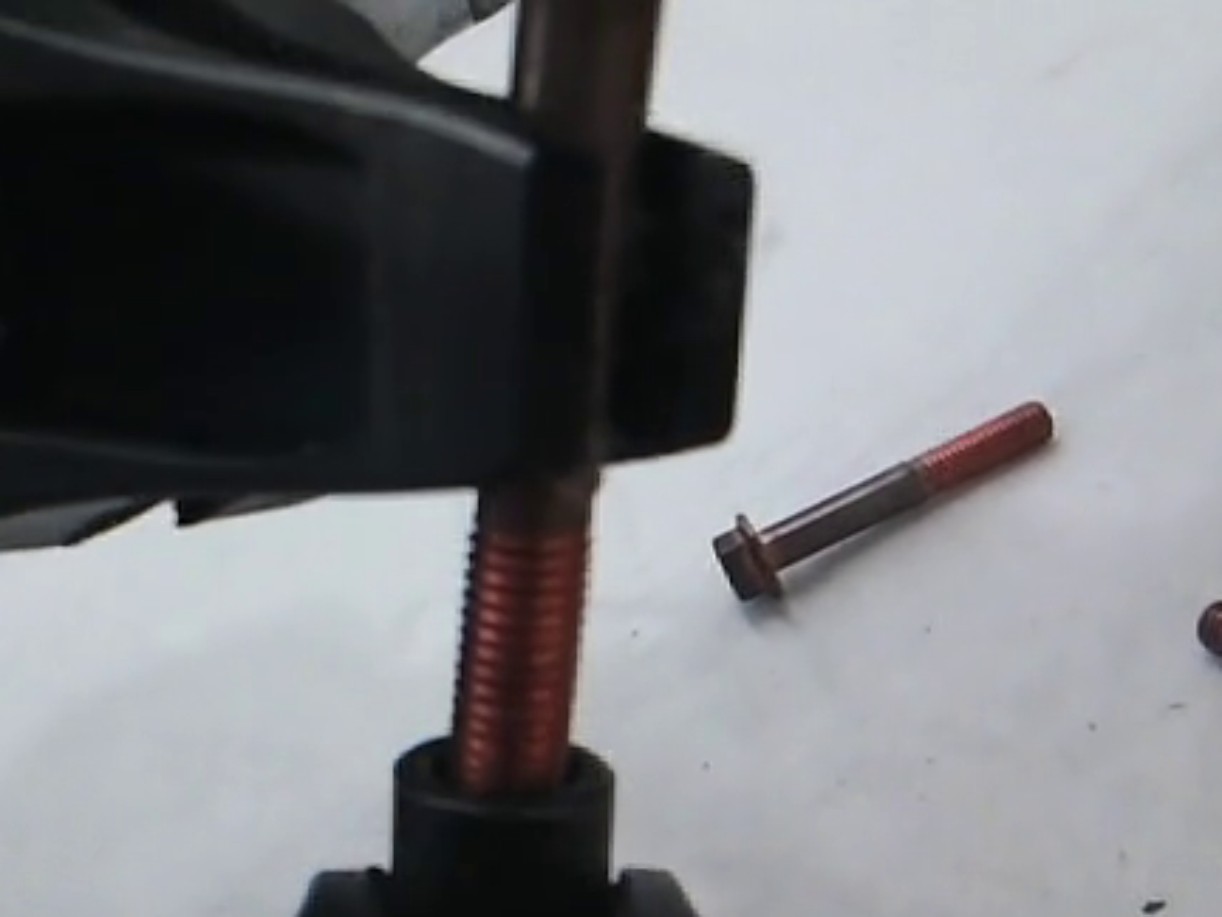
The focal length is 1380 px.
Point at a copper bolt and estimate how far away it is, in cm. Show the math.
Position in the image: (751, 558)
Edges: (727, 573), (1030, 402)
Size in pixels = sqrt((1030 - 727)^2 + (573 - 402)^2) = 348 px
Actual size: about 7.6 cm
Depth = focal length * actual size / size in pixels = 1380 * 7.6 / 348 = 30.1 cm
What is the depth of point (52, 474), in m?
0.108
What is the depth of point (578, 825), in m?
0.102
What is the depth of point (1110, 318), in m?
0.321
